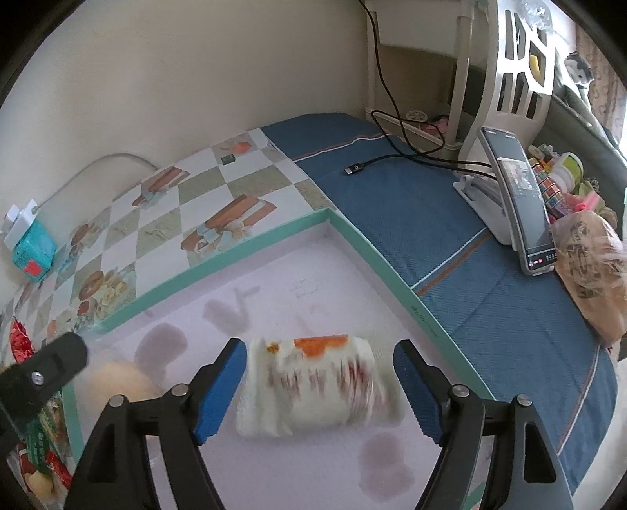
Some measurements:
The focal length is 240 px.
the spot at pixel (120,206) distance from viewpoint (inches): 11.0
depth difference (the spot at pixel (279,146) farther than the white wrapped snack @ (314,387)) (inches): 7.9
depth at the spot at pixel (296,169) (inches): 10.8
